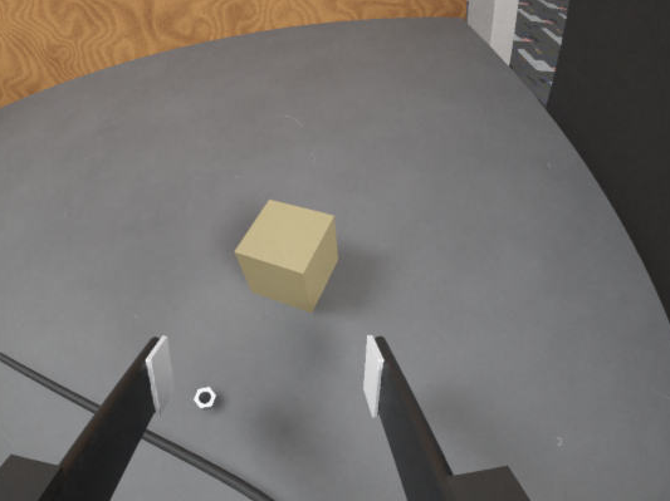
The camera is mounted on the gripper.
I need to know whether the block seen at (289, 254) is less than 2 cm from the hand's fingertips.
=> no
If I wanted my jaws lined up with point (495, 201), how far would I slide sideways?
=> 14.2 cm right, approximately.
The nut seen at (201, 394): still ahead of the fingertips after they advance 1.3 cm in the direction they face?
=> yes
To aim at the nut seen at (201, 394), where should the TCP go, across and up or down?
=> Jog 3.4 cm left and 3.3 cm down.
